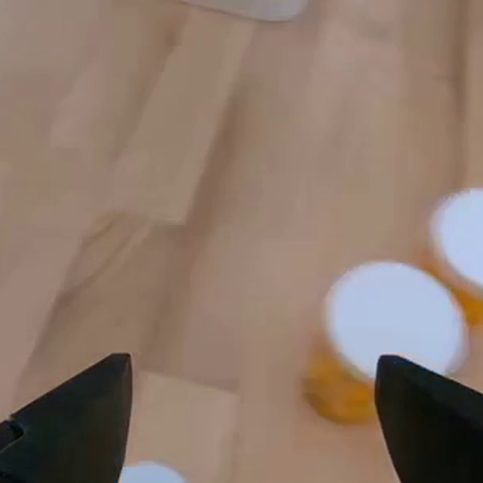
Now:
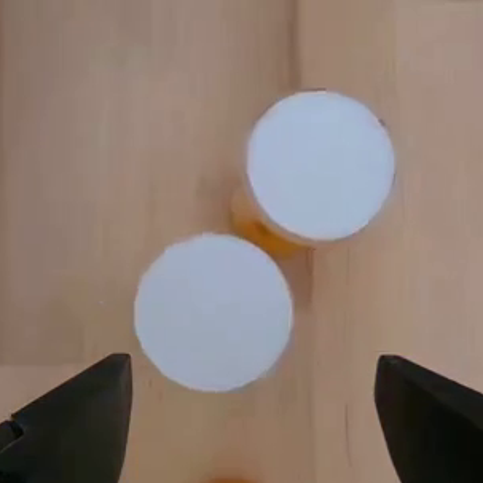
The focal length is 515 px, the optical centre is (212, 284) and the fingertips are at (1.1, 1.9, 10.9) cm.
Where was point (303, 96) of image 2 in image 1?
out of view
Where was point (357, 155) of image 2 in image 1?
out of view
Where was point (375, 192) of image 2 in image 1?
out of view
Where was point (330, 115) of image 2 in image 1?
out of view
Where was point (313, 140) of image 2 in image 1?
out of view
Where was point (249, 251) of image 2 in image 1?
[428, 280]
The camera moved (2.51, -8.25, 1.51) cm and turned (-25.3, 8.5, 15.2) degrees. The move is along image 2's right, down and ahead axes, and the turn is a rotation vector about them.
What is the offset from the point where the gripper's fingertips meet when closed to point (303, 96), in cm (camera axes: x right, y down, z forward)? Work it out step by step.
Match in image 1: out of view, so can't triangulate
Depth ≈ 15.1 cm
Right of the camera = (x - centre x) * depth / focal length = (303 - 212) * 15.1 / 515 = 2.7 cm
Down from the camera = (y - centre y) * depth / focal length = (96 - 284) * 15.1 / 515 = -5.5 cm
Offset = (right, down, depth) - fingertips = (2.7, -5.5, 15.1) - (1.1, 1.9, 10.9) = (1.6, -7.4, 4.2) cm
Is that point where the fingertips would close? no
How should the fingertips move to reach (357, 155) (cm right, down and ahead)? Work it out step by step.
Match in image 1: out of view, so can't triangulate
Depth ≈ 15.1 cm
Right of the camera = (x - centre x) * depth / focal length = (357 - 212) * 15.1 / 515 = 4.3 cm
Down from the camera = (y - centre y) * depth / focal length = (155 - 284) * 15.1 / 515 = -3.8 cm
Offset = (right, down, depth) - fingertips = (4.3, -3.8, 15.1) - (1.1, 1.9, 10.9) = (3.2, -5.7, 4.2) cm
Is that point where the fingertips would close? no
